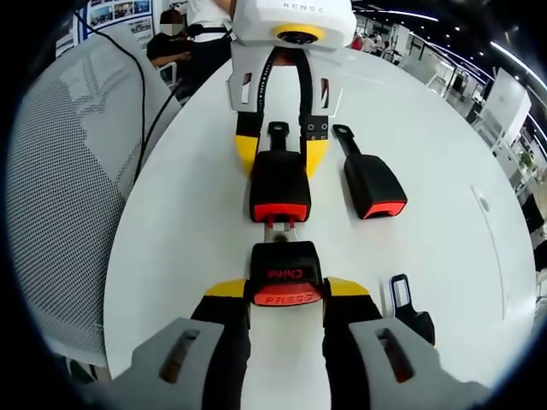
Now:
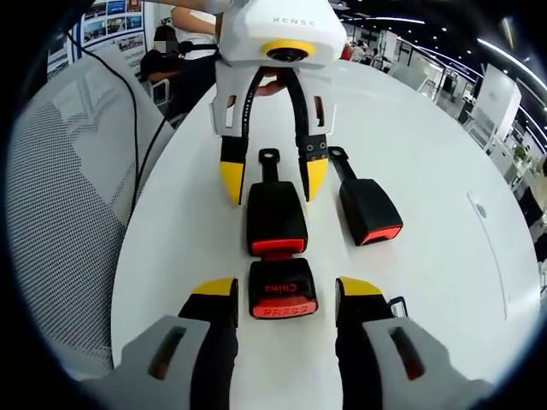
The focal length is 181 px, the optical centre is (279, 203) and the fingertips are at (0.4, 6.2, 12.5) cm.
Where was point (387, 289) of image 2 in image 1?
[388, 268]
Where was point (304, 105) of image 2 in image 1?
[311, 86]
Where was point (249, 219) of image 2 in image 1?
[254, 183]
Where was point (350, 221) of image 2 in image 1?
[354, 194]
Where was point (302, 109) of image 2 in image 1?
[309, 90]
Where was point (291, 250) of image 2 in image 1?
[294, 218]
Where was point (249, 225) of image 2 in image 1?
[253, 189]
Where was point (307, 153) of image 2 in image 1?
[307, 132]
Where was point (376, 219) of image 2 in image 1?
[381, 191]
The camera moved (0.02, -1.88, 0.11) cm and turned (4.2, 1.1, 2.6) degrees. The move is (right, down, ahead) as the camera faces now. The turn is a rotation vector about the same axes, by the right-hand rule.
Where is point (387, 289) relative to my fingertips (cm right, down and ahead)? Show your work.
In image 1: (388, 268)
Lens distortion: too large to triangulate
Estimated depth ≈ 14.0 cm
Right of the camera ≈ 10.6 cm
Down from the camera ≈ 8.5 cm
Offset = (right, down, depth) − fingertips = (10.6, 8.5, 14.0) − (0.4, 6.2, 12.5) = (10.2, 2.3, 1.5) cm
If I closed now, would that point be between the fingertips? no
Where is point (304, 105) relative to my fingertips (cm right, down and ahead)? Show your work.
In image 1: (311, 86)
Lens distortion: too large to triangulate
Estimated depth ≈ 14.0 cm
Right of the camera ≈ 2.2 cm
Down from the camera ≈ -8.5 cm
Offset = (right, down, depth) − fingertips = (2.2, -8.5, 14.0) − (0.4, 6.2, 12.5) = (1.8, -14.7, 1.5) cm
If I closed now, would that point be between the fingertips? no
